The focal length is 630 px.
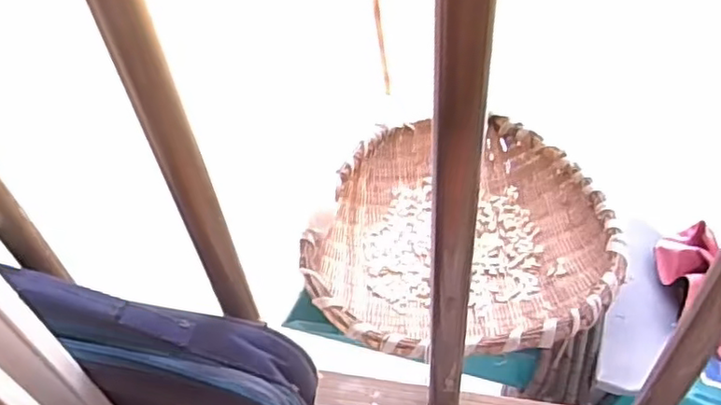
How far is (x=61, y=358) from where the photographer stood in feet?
0.97

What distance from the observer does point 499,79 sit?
37.24 inches

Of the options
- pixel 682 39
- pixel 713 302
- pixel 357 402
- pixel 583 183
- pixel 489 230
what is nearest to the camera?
pixel 713 302

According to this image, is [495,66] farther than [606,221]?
Yes

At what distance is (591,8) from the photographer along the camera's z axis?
0.83 m

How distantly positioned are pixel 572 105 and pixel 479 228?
21.5 centimetres

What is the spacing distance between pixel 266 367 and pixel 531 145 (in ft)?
2.28

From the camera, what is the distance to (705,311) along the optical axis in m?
0.27

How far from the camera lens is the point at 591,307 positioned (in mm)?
706

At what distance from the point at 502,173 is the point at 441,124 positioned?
0.77 meters

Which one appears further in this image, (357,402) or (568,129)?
(568,129)

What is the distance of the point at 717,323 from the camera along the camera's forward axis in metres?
0.27

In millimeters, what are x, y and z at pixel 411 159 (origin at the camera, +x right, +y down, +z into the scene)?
(80, -69, 1002)

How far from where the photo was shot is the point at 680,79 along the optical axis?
73.7 centimetres

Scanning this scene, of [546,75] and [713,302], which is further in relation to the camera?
[546,75]

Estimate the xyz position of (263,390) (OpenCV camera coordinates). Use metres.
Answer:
(-0.047, 0.092, 0.310)

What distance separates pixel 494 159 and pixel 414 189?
0.437 ft

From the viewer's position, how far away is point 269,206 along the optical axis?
84.0 centimetres

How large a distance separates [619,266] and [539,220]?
0.17 m

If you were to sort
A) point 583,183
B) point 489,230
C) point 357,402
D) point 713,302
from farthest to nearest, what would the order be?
point 489,230 > point 583,183 > point 357,402 > point 713,302

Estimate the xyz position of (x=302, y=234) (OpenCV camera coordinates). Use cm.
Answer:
(-7.8, 4.3, 84.2)

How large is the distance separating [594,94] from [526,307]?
0.29 metres

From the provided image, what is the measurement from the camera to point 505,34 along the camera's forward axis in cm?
92.3
